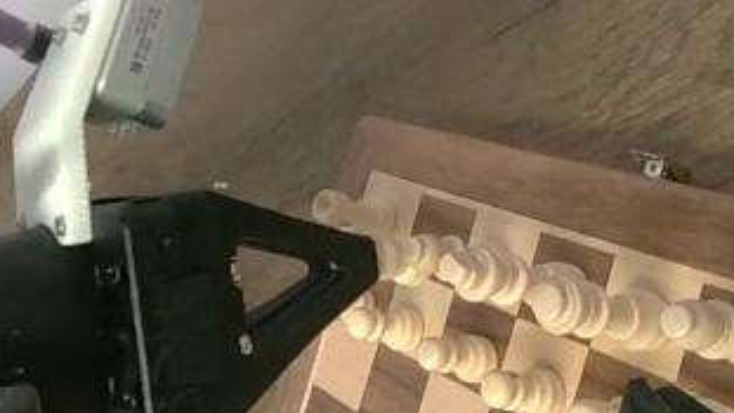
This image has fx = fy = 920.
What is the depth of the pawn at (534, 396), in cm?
28.8
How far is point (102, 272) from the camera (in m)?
0.241
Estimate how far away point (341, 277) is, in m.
0.295
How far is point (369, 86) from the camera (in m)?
0.446
